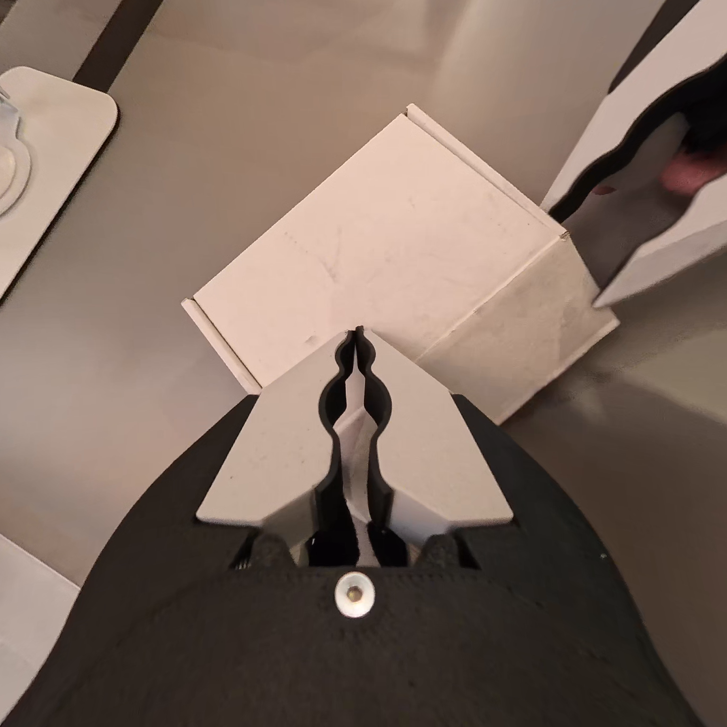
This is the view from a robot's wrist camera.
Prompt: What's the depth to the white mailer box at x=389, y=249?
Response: 156 millimeters.

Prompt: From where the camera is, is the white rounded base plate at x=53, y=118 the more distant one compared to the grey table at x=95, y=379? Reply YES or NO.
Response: YES.

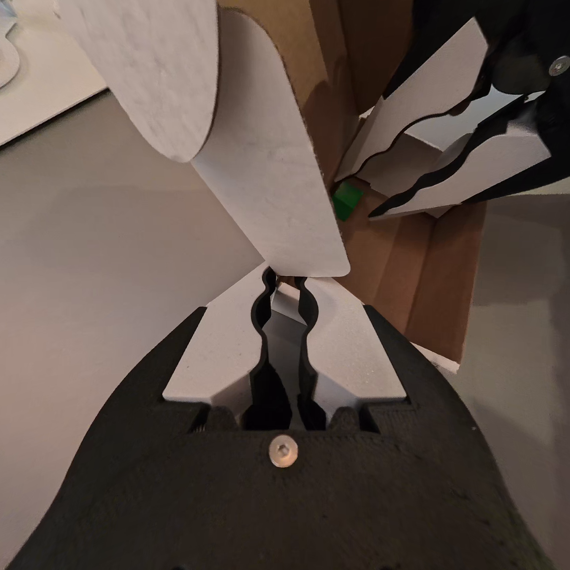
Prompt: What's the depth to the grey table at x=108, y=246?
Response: 169 millimeters.

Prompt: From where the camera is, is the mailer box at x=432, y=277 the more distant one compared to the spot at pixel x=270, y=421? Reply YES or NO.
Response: YES.

